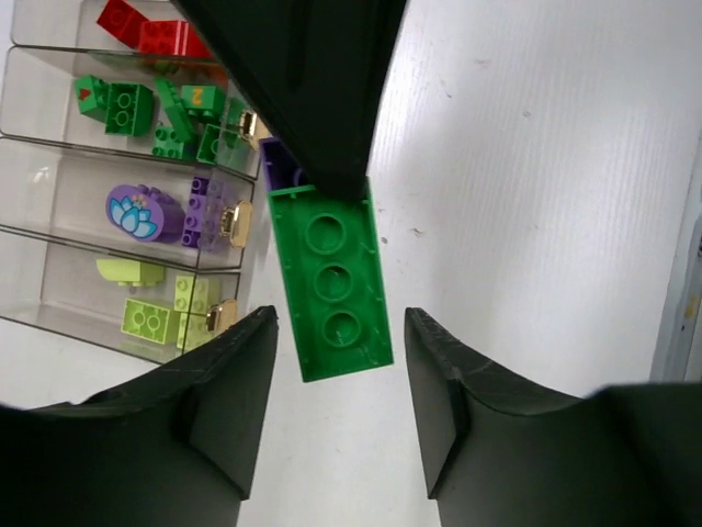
1. Which way, left or right, would the green brick at (91, 88) travel in the picture if someone kicked it straight away from the green lego at (325, 236)? Format: JSON
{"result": "left"}
2. To help someone find the purple lego at (143, 211), should I tell them to look right of the green lego at (325, 236) in the image? Format: JSON
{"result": "no"}
3. Would it be accurate to say the green lego at (325, 236) is farther from the camera than the green brick at (91, 88)? Format: JSON
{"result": "no"}
4. Counting pixel rows from the top of the image, which of the green brick at (91, 88) or the purple lego at (143, 211) has the lower row index? Format: JSON
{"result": "the green brick"}
5. If you pan a magnifier downward starting at the photo's top edge, which of the green brick at (91, 88) or the purple lego at (143, 211) does it pass over first? Format: JSON
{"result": "the green brick"}
6. Taking min over x of the image's centre point and the purple lego at (143, 211), which would be picked, the centre or the object? Format: JSON
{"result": "the object"}
